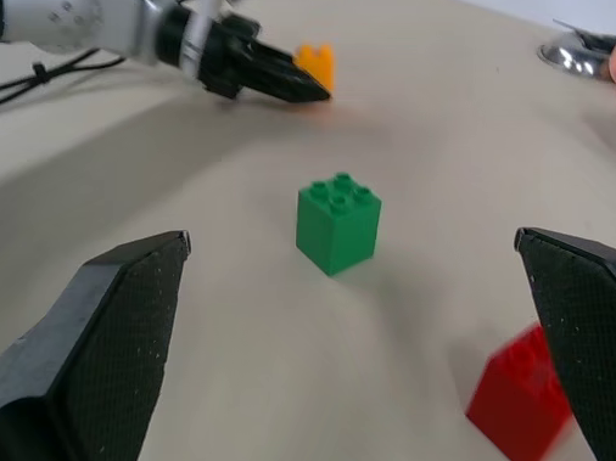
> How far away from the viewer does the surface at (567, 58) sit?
0.546 m
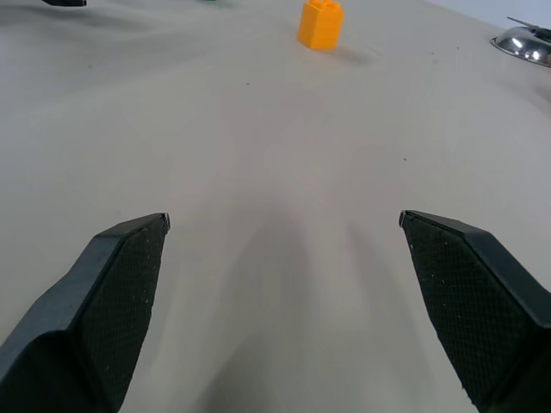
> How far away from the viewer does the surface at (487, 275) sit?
0.065 m
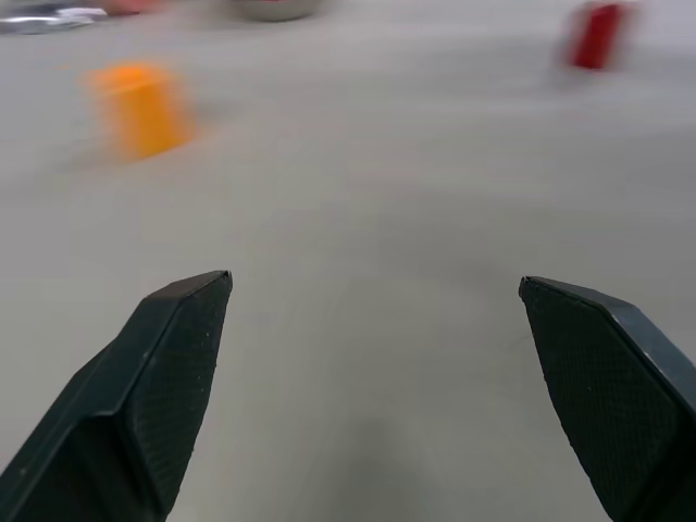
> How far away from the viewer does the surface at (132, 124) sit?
0.246 m
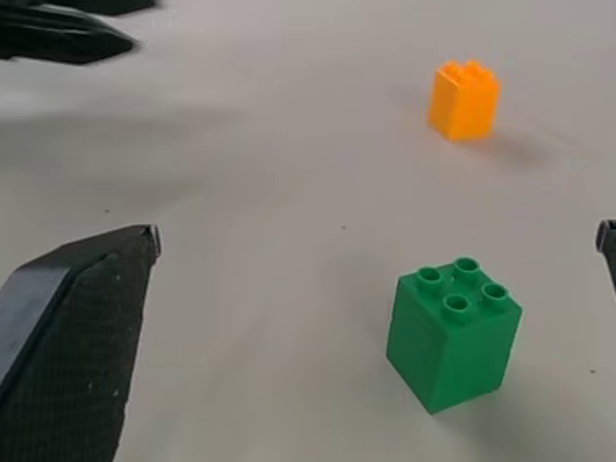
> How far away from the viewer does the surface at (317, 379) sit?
0.241 m
